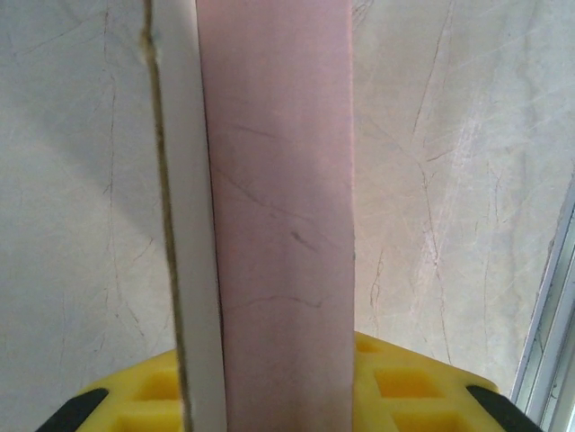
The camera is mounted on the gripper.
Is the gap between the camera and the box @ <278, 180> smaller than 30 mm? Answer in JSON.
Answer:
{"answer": false}
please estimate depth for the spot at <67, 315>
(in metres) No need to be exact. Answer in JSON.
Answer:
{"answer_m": 0.21}
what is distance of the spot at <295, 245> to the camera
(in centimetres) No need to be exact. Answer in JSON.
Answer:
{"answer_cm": 6}
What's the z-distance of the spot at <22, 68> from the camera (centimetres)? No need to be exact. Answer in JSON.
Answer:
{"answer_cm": 20}
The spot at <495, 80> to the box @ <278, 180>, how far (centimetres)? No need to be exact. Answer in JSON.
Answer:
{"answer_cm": 19}
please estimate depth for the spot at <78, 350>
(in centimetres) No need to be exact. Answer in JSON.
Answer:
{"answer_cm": 21}
